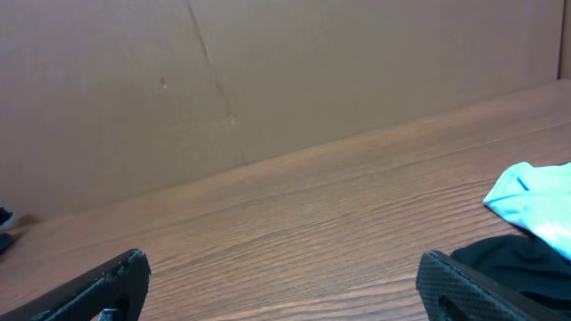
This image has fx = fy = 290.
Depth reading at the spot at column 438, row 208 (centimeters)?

The depth is 35.8 cm.

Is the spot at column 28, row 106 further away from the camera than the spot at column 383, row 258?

Yes

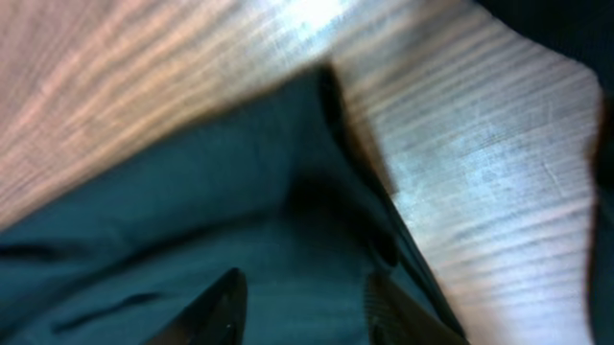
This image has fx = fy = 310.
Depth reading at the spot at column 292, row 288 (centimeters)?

The depth is 18.5 cm.

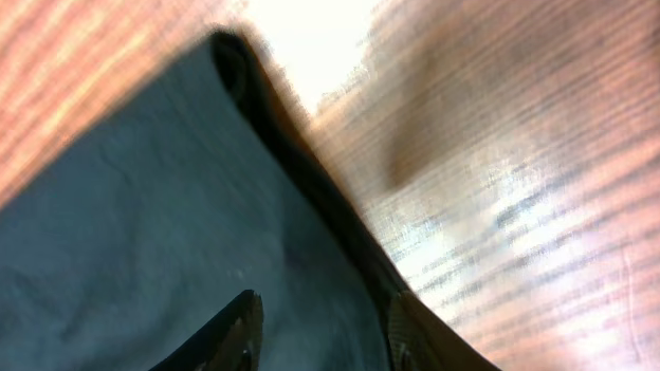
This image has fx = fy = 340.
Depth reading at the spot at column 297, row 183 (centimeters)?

The depth is 12.5 cm.

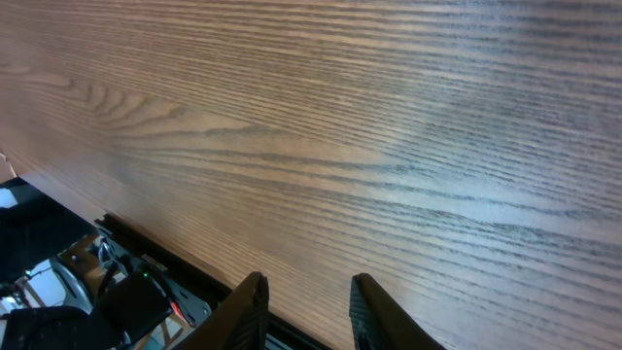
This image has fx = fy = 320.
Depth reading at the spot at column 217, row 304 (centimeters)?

The depth is 33.1 cm.

